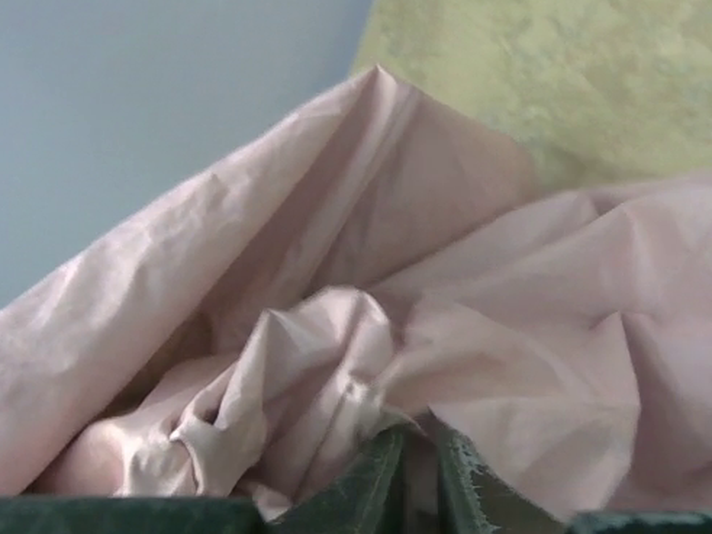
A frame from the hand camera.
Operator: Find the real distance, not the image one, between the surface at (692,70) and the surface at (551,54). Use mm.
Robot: Roughly 100 mm in a straight line.
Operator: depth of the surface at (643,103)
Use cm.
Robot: I'd say 32 cm.
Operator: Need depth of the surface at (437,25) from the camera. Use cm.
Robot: I'd say 48 cm.
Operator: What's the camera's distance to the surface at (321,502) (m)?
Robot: I'd say 0.09 m.
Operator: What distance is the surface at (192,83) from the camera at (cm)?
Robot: 56 cm.
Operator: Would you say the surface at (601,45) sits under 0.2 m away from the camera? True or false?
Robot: False
